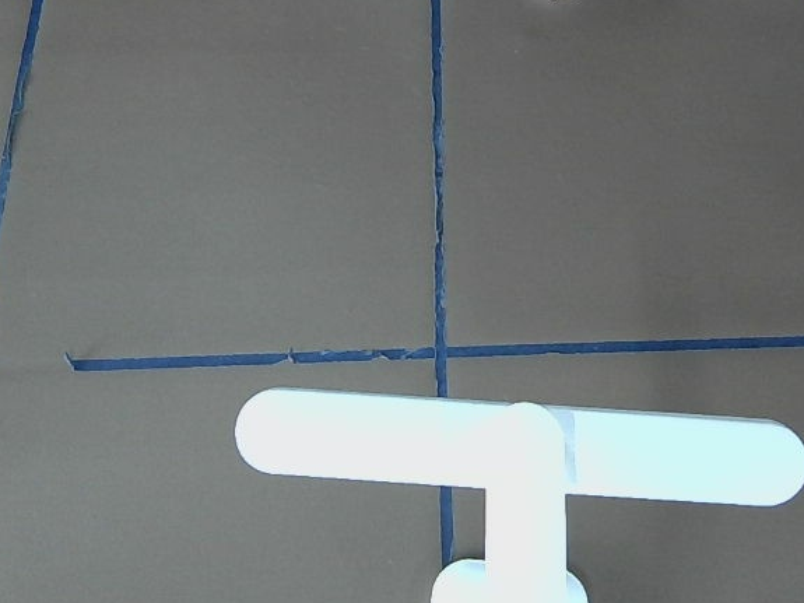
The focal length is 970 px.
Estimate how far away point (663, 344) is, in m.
0.85
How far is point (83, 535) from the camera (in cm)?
76.2
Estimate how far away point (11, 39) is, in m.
0.95
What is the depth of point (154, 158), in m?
0.90
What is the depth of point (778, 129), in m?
0.94
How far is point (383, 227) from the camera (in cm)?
88.3
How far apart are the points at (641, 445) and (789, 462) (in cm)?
7.2
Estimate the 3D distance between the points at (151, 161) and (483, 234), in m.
0.32
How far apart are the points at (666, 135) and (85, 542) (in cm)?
61.6
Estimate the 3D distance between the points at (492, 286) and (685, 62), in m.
0.31
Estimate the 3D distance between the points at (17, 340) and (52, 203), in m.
0.13
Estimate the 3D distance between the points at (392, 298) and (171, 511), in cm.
24.9
